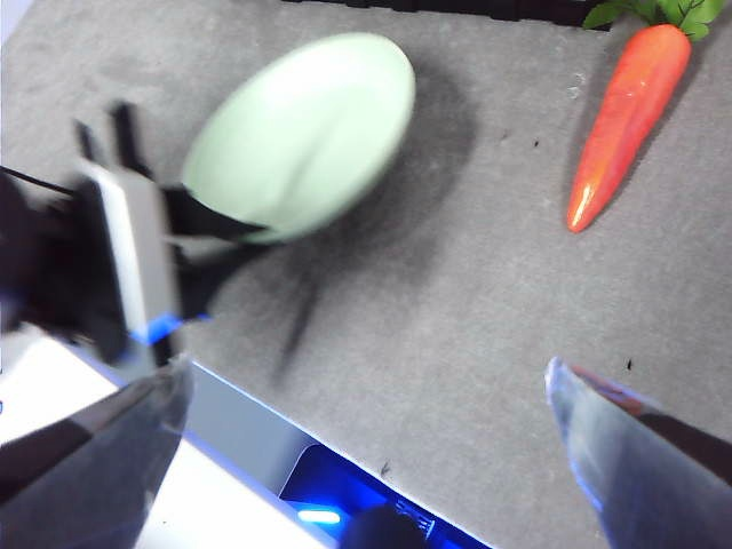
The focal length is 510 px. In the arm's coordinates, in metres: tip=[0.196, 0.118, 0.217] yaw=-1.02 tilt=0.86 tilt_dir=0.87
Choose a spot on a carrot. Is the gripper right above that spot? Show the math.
Carrot: pixel (623, 120)
Where the gripper would land: (488, 453)
Offset right in the picture ≈ 0.105 m
Offset up in the picture ≈ 0.188 m
Picture right, in the arm's axes = (cos(yaw), sin(yaw)) = (cos(-1.02), sin(-1.02)) = (0.523, -0.852)
Picture up, in the arm's axes = (-sin(yaw), cos(yaw)) = (0.852, 0.523)
Move = offset right · picture right + offset up · picture up = 0.105 · (0.523, -0.852) + 0.188 · (0.852, 0.523) = (0.215, 0.009) m
New position = tip + move = (0.196, 0.118) + (0.215, 0.009) = (0.411, 0.127) m
Length of the move = √(0.215² + 0.009²) = 0.215 m
Lined up (within 0.02 m)? 0.215 ≥ 0.02, so no
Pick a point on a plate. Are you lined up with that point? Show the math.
Plate: pixel (303, 132)
Where the gripper would land: (488, 453)
Offset right in the picture ≈ -0.124 m
Offset up in the picture ≈ 0.251 m
Picture right, in the arm's axes = (cos(yaw), sin(yaw)) = (cos(-1.02), sin(-1.02)) = (0.523, -0.852)
Picture up, in the arm's axes = (-sin(yaw), cos(yaw)) = (0.852, 0.523)
Move = offset right · picture right + offset up · picture up = -0.124 · (0.523, -0.852) + 0.251 · (0.852, 0.523) = (0.149, 0.237) m
New position = tip + move = (0.196, 0.118) + (0.149, 0.237) = (0.345, 0.355) m
Length of the move = √(0.149² + 0.237²) = 0.280 m
Lined up (within 0.02 m)? 0.280 ≥ 0.02, so no
